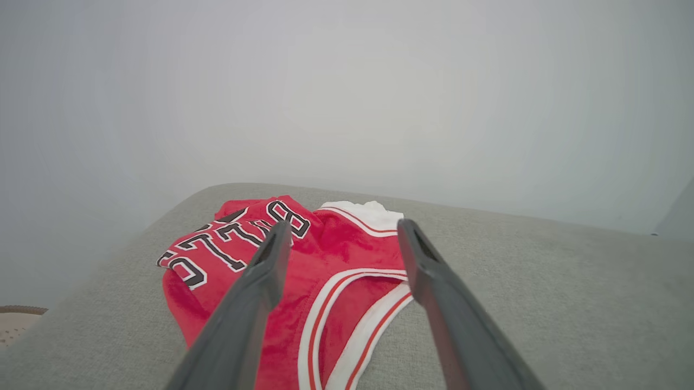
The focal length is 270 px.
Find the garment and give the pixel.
(336,260)

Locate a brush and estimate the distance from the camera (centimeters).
Not in view.

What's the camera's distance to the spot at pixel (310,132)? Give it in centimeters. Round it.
Approximately 57 cm.

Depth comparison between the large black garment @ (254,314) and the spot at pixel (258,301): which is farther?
No large black garment in this image.

